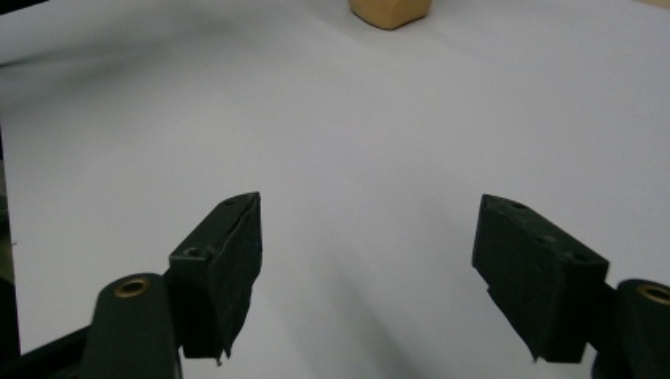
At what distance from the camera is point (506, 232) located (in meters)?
0.085

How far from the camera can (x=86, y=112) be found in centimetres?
29.1

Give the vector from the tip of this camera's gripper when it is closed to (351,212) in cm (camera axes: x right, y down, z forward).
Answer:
(0.1, 0.6, 8.1)

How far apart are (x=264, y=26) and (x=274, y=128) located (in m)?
0.163

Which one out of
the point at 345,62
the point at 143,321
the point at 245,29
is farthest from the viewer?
the point at 245,29

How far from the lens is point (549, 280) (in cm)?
7.0

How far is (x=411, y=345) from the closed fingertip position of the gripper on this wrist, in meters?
0.073

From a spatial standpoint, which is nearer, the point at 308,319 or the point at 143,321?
the point at 143,321

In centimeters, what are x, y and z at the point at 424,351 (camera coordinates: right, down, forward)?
(3.8, 6.8, 14.4)

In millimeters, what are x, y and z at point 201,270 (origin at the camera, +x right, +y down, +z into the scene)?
(-26, 16, 67)

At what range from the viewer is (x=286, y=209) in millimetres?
200

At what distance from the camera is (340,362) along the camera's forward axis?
145 mm

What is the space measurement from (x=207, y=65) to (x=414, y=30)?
19.1 centimetres

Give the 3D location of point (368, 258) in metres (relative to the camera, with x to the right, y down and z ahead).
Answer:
(0.017, 0.035, 0.174)

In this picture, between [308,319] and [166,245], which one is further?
[166,245]

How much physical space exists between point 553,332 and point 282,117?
0.715 ft

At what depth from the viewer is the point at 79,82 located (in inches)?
12.75

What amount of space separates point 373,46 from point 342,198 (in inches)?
6.52

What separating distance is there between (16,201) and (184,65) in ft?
0.557

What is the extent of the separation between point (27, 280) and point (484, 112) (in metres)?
0.294

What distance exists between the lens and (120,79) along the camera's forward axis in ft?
1.042

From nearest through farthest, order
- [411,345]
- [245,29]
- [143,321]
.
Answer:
[143,321] → [411,345] → [245,29]

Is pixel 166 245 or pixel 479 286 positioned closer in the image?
pixel 479 286

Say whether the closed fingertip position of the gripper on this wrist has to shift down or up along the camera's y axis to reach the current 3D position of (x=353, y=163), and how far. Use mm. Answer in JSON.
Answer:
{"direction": "up", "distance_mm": 23}

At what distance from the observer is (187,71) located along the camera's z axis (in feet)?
1.025

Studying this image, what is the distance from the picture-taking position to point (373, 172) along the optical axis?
0.686 ft

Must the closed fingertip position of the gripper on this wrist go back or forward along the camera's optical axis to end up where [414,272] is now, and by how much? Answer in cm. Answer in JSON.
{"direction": "forward", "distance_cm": 5.4}
